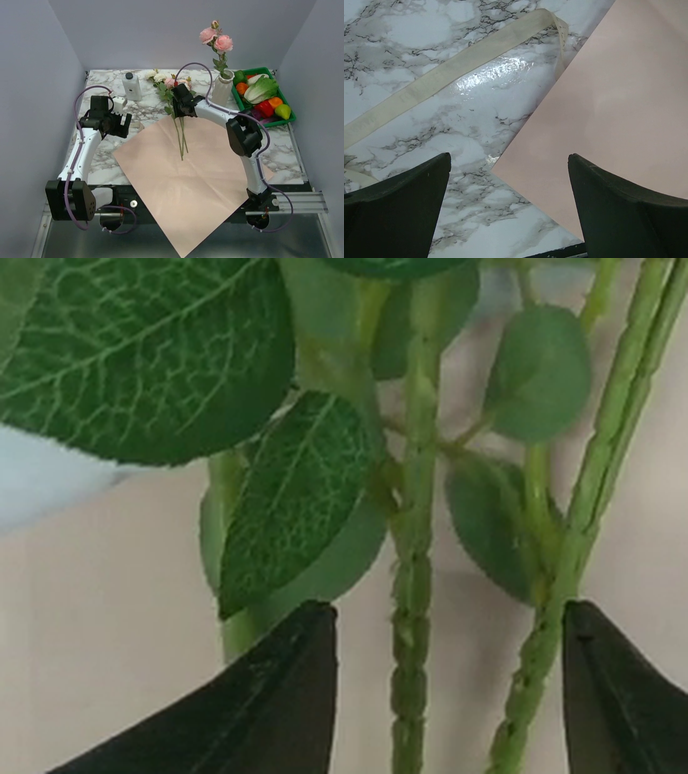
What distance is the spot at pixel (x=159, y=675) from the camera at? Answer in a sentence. The camera is 7.4 inches from the spot at pixel (x=159, y=675).
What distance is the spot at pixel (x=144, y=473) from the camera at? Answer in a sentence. The camera is 7.1 inches from the spot at pixel (x=144, y=473).
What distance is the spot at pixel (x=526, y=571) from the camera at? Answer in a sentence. The camera is 6.6 inches from the spot at pixel (x=526, y=571).
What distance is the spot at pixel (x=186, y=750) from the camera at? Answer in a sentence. The camera is 3.6 inches from the spot at pixel (x=186, y=750).
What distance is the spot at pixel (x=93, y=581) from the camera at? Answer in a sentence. The camera is 7.3 inches from the spot at pixel (x=93, y=581).
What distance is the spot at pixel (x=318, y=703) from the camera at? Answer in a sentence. The camera is 5.2 inches from the spot at pixel (x=318, y=703).
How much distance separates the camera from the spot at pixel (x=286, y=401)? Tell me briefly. 5.2 inches.
